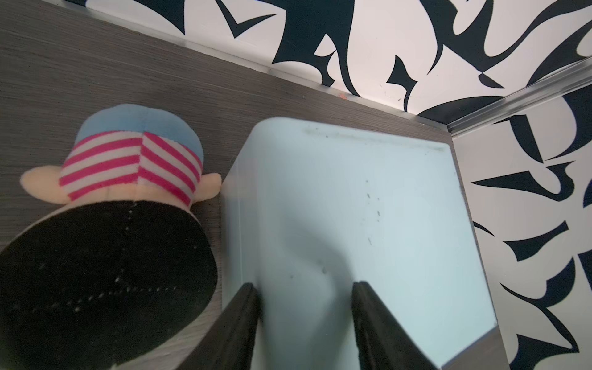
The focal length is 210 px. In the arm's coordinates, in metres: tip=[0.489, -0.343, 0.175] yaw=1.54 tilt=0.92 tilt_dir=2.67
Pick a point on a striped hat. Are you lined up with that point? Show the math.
Striped hat: pixel (136, 144)
Spot straight below the gripper: (300, 295)
Offset right in the image ≈ -0.090 m
Offset up in the image ≈ 0.087 m
Image right, in the arm's axes = (cos(yaw), sin(yaw)) = (cos(1.54), sin(1.54)) = (0.031, 1.000)
Image up, in the arm's axes = (-sin(yaw), cos(yaw)) = (-1.000, 0.031)
Move = offset right × image right + offset up × image up = -0.090 × (0.031, 1.000) + 0.087 × (-1.000, 0.031) = (-0.090, -0.087) m
Target = tip + move = (0.489, -0.343) + (-0.090, -0.087) = (0.399, -0.430) m
Length of the move = √((-0.090)² + (-0.087)²) = 0.125 m
Lined up (within 0.02 m)? 0.125 ≥ 0.02, so no
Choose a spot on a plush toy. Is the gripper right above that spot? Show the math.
Plush toy: pixel (109, 274)
Spot straight below the gripper: (300, 295)
Offset right in the image ≈ -0.082 m
Offset up in the image ≈ 0.008 m
Image right, in the arm's axes = (cos(yaw), sin(yaw)) = (cos(1.54), sin(1.54)) = (0.031, 1.000)
Image up, in the arm's axes = (-sin(yaw), cos(yaw)) = (-1.000, 0.031)
Move = offset right × image right + offset up × image up = -0.082 × (0.031, 1.000) + 0.008 × (-1.000, 0.031) = (-0.011, -0.082) m
Target = tip + move = (0.489, -0.343) + (-0.011, -0.082) = (0.478, -0.425) m
Length of the move = √((-0.011)² + (-0.082)²) = 0.083 m
Lined up (within 0.02 m)? 0.083 ≥ 0.02, so no
